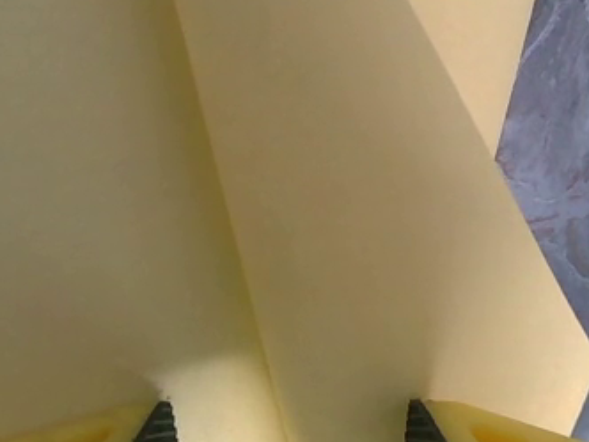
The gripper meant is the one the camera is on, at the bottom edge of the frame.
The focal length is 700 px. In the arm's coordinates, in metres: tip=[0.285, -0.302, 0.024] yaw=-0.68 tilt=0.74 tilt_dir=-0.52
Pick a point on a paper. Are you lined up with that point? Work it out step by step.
Paper: pixel (78, 281)
Spot straight below the gripper: (251, 411)
Error right in the picture ~ -0.022 m
Error up in the picture ~ 0.027 m
Picture right, in the arm's axes = (cos(yaw), sin(yaw)) = (cos(-0.68), sin(-0.68)) = (0.778, -0.629)
Picture up, in the arm's axes = (-sin(yaw), cos(yaw)) = (0.629, 0.778)
Move = error right * picture right + error up * picture up = -0.022 * (0.778, -0.629) + 0.027 * (0.629, 0.778) = (0.000, 0.035) m
Goal = tip + move = (0.285, -0.302) + (0.000, 0.035) = (0.285, -0.267) m
Distance to move = sqrt(0.000**2 + 0.035**2) = 0.035 m
Lined up (within 0.02 m)? 0.035 >= 0.02, so no
